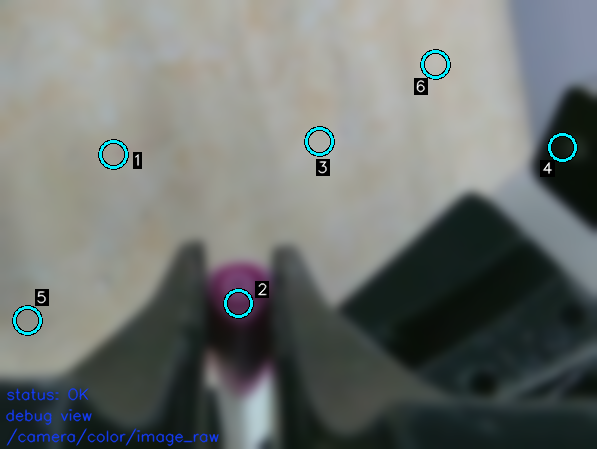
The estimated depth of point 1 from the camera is 14 inches.
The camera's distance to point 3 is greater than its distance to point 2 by 14 inches.
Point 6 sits 24 inches from the camera.
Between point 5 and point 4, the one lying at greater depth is point 5.
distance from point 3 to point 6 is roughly 8 inches
